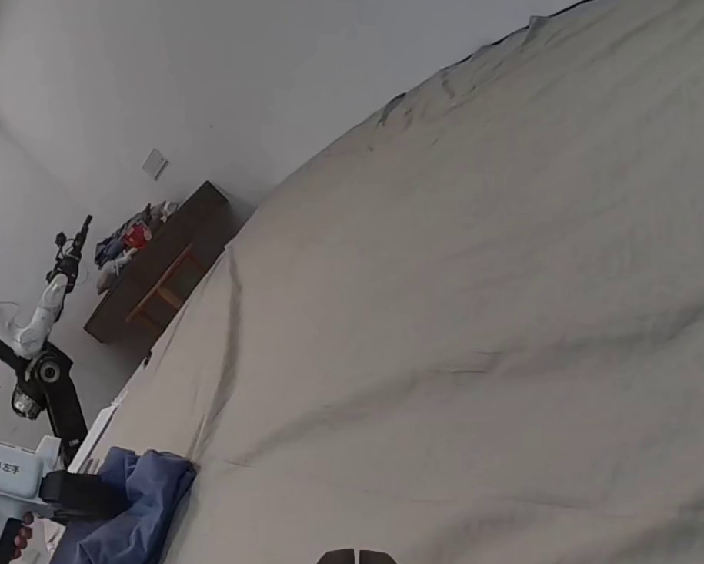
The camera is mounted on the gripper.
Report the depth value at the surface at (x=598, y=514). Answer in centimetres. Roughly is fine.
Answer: 14 centimetres
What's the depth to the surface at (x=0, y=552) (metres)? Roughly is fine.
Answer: 0.30 metres
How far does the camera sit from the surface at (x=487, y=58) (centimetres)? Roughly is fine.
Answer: 98 centimetres
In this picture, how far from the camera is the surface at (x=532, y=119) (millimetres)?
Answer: 498 millimetres
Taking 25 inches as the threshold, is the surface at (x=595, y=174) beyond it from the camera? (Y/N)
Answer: N
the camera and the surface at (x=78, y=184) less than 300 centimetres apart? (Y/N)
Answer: Y
